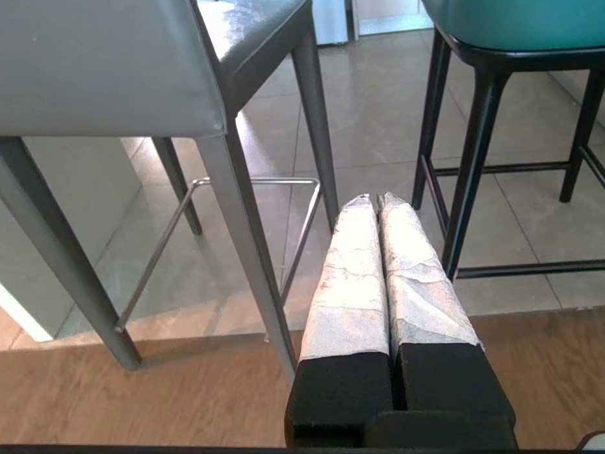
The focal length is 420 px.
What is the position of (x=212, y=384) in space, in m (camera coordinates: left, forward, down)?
(0.176, 0.842, 0.311)

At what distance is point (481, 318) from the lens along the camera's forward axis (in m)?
0.849

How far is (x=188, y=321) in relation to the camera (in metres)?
0.970

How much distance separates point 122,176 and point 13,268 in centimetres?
49.1

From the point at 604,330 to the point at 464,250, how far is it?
33.3 centimetres

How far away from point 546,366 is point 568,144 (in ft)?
2.673

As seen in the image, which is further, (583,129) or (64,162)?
(64,162)

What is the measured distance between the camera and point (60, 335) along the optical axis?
99.7 centimetres

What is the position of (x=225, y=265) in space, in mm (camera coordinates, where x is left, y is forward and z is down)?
(193, 1094, 98)

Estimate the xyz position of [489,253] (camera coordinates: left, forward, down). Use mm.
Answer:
(-449, 978, 64)

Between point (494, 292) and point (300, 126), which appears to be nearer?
point (494, 292)

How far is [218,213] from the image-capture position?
126.7 centimetres

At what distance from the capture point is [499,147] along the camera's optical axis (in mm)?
1297

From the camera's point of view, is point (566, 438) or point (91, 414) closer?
point (566, 438)

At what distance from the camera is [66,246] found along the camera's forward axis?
2.269ft

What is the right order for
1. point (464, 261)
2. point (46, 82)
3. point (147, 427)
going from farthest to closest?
point (464, 261) > point (147, 427) > point (46, 82)

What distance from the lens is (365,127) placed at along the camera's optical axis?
1.532 metres

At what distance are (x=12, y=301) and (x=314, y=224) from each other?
27.57 inches

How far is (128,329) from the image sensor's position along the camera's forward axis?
97.9 cm

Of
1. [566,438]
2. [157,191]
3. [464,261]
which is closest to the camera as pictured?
[566,438]

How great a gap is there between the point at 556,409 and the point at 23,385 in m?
1.044

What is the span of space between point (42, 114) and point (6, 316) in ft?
2.614

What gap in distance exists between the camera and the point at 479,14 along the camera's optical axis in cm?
49.6
